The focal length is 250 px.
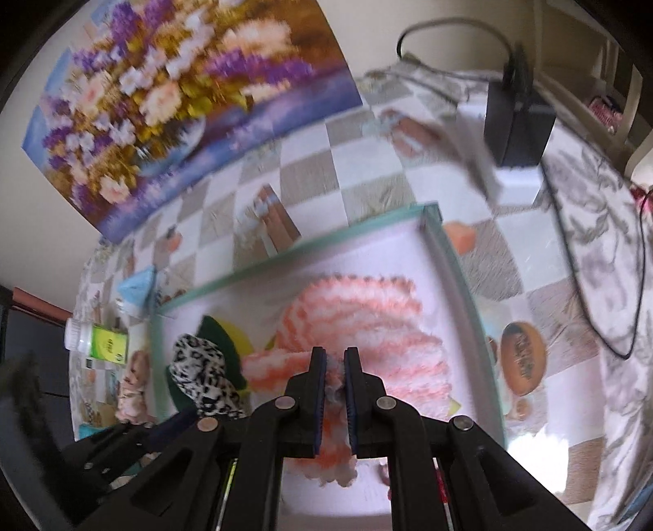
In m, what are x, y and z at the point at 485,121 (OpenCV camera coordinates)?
(0.125, -0.133, 0.140)

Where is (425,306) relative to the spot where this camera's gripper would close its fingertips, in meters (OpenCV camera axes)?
(0.066, -0.023, 0.038)

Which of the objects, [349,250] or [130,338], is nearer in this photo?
[349,250]

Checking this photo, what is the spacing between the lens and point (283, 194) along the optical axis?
9.78 inches

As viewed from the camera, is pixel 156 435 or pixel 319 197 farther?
pixel 319 197

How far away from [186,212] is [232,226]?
127 millimetres

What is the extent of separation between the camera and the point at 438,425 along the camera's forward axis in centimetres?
6.7

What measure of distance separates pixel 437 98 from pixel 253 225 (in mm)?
277

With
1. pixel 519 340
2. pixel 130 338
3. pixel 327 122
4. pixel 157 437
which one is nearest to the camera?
pixel 157 437

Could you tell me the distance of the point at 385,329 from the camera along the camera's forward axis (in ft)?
0.434

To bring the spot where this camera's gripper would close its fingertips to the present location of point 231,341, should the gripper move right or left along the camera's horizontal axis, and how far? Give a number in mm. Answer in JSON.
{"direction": "left", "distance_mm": 80}

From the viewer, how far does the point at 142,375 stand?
0.243 m

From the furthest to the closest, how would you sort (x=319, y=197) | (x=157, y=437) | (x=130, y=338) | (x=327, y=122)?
(x=130, y=338), (x=327, y=122), (x=319, y=197), (x=157, y=437)

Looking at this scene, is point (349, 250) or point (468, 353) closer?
point (468, 353)

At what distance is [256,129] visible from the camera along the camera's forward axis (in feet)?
0.930

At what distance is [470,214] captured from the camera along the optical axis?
0.589 ft

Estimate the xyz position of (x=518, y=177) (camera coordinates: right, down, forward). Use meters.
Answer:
(0.150, -0.089, 0.144)

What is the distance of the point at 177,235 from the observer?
1.012ft

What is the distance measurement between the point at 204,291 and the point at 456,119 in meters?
0.325

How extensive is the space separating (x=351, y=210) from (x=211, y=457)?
0.204 metres

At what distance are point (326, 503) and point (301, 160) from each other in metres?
0.336

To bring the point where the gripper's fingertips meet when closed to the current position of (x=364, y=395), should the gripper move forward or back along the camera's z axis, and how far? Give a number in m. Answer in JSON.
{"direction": "back", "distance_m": 0.048}

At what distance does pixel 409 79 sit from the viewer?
0.817ft

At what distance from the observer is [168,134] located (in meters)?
0.260

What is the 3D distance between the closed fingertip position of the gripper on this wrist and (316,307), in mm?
32

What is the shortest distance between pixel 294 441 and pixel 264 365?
0.265 ft

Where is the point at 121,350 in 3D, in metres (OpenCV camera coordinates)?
(-0.324, 0.097, 0.279)
